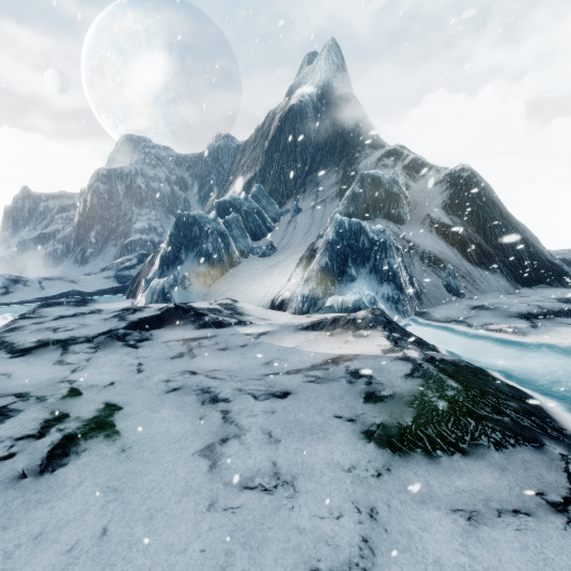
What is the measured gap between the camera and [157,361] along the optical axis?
11.0 m

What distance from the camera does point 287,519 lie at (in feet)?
14.2

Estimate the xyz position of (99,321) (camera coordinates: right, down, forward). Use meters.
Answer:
(-8.90, 1.72, 15.74)

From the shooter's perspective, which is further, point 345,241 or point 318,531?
point 345,241

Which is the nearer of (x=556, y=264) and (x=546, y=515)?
(x=546, y=515)

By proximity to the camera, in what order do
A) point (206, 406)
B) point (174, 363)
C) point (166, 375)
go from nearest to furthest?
point (206, 406) → point (166, 375) → point (174, 363)

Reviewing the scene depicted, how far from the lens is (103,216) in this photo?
65.7m

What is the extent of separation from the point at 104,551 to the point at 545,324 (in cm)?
1827

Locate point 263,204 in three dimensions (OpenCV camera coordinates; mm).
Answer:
(-2570, -8988, 39010)

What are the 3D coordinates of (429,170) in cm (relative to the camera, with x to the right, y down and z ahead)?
(1412, -1129, 3581)

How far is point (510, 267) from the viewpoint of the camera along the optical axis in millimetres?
27163

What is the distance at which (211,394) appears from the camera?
8307 mm

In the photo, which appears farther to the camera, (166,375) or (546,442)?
(166,375)

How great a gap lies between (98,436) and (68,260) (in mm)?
67869

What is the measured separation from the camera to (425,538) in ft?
13.7

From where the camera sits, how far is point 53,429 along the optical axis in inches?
247

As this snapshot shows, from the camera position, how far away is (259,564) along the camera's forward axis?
372 cm

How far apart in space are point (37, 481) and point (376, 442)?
18.6 ft

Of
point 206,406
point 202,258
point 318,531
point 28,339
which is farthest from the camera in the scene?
point 202,258

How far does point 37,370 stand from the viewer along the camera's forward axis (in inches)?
408

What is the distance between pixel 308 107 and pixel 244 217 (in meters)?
21.7

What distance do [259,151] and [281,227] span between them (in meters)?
14.6

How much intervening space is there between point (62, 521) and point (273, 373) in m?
6.02
